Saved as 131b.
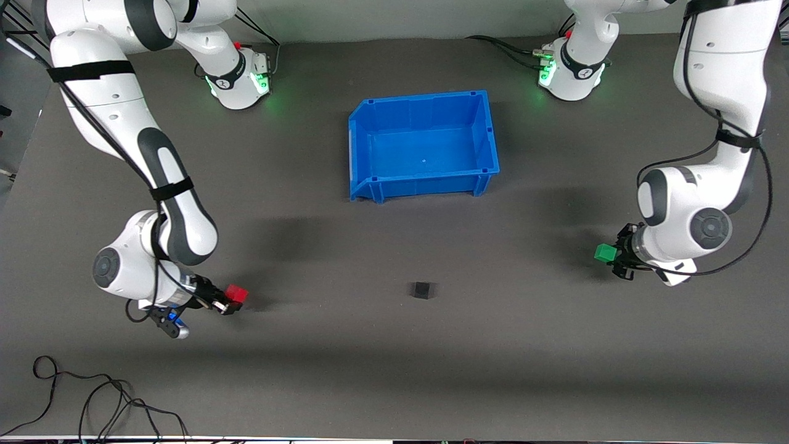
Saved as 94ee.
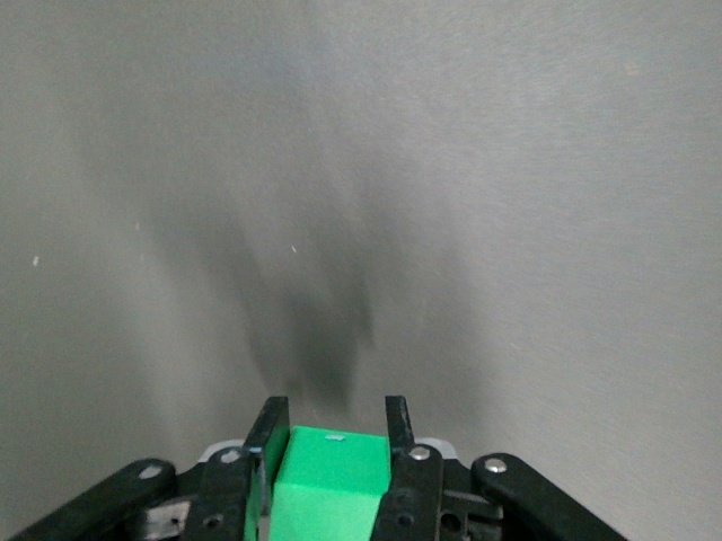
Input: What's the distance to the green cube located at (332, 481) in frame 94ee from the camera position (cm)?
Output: 12.7 cm
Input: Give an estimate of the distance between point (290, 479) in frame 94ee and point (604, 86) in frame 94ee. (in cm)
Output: 17.0 cm
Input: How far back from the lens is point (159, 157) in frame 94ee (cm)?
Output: 18.1 cm
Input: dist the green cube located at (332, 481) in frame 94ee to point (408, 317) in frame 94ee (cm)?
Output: 7.4 cm
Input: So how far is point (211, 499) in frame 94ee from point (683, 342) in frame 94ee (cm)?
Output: 17.6 cm
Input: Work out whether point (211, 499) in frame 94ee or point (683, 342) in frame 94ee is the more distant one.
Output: point (683, 342) in frame 94ee
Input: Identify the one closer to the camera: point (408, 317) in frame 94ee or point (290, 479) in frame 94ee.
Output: point (290, 479) in frame 94ee
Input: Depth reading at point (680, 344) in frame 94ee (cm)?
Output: 16.9 cm
